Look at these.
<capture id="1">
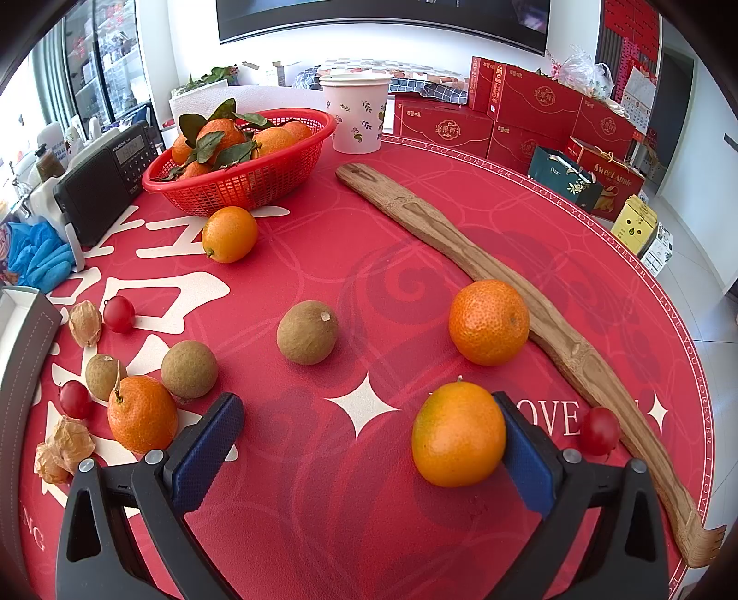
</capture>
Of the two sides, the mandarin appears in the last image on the left.
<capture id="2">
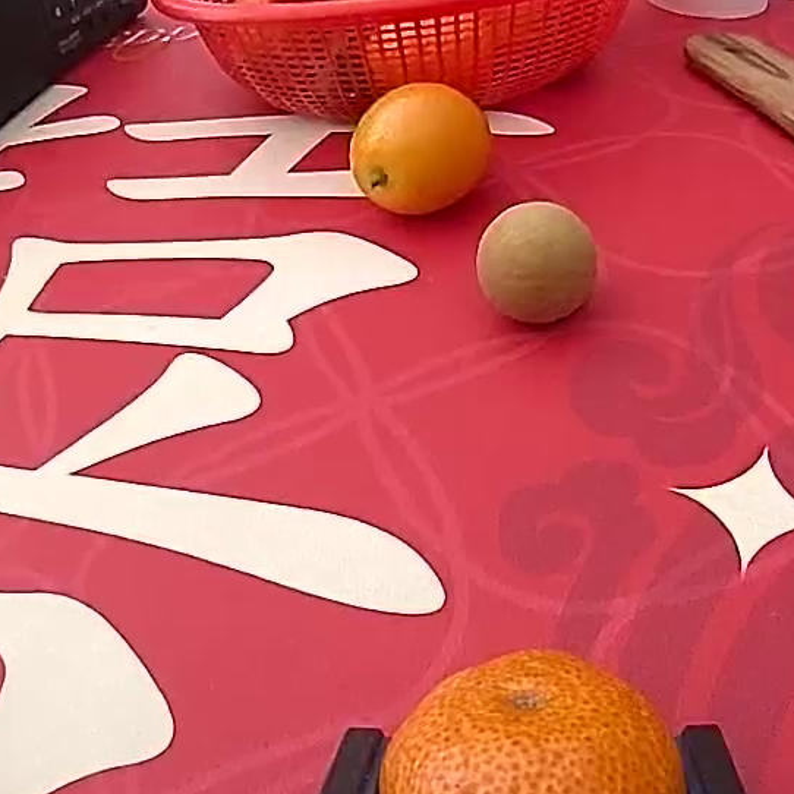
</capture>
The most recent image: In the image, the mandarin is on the right.
